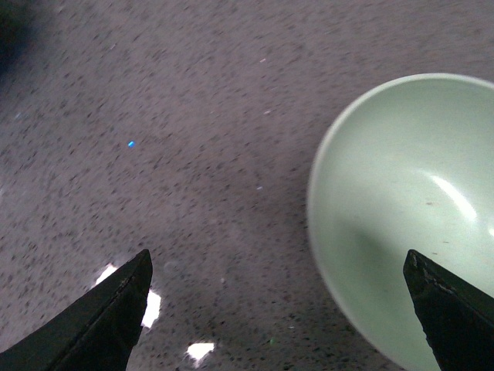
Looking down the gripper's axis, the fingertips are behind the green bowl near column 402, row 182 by 0.08 m.
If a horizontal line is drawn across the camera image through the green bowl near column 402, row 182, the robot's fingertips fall below it.
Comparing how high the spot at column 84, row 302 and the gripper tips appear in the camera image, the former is lower.
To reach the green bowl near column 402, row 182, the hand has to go right.
